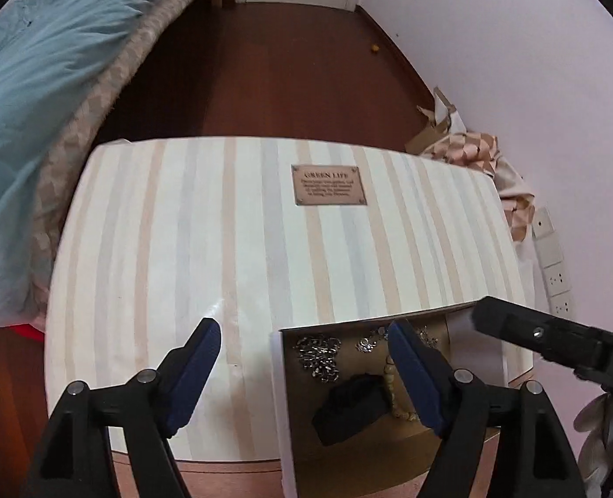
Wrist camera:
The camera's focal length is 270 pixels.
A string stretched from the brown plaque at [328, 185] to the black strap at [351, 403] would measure 20.4 centimetres.
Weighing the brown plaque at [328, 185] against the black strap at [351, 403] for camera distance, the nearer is the black strap.
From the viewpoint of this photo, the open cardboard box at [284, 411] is 13.1 centimetres away.
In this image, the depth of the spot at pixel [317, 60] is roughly 109.2 centimetres.
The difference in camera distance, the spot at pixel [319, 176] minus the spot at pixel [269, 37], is -86.2 centimetres.
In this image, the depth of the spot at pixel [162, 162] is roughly 25.0 centimetres.
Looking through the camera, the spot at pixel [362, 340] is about 21.9 centimetres away.
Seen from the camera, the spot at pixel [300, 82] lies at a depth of 99.6 centimetres.
